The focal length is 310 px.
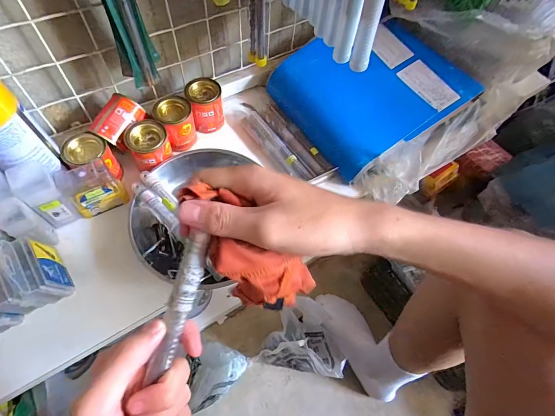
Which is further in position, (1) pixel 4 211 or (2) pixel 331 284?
(2) pixel 331 284

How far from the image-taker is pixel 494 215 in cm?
66.3

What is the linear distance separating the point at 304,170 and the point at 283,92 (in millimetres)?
147

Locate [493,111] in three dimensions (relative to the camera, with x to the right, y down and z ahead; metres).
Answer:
(0.386, -0.172, 0.562)

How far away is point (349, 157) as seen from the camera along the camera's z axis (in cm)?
48.1

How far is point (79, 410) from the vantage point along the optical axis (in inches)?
6.88

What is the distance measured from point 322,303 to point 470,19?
607 millimetres

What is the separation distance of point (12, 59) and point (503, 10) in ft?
2.336

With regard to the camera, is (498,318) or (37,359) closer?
(498,318)

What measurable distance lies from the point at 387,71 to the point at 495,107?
0.211 meters

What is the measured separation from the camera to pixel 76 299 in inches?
16.40

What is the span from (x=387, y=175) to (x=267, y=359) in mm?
456

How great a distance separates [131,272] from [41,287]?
121 mm

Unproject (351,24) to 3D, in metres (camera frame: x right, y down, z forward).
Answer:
(0.082, -0.203, 0.346)

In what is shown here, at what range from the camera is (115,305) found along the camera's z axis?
17.20 inches

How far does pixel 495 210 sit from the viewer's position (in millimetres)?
659

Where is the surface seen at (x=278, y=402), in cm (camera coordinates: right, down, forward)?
(0.2, 40.6, 66.0)

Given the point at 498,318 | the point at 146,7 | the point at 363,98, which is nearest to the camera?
the point at 498,318

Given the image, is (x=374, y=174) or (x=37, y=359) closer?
(x=37, y=359)

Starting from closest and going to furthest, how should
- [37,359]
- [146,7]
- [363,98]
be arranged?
[37,359] < [146,7] < [363,98]

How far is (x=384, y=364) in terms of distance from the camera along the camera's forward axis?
622 mm

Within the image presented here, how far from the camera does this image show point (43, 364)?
37.7 centimetres

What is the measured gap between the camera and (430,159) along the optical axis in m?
0.524
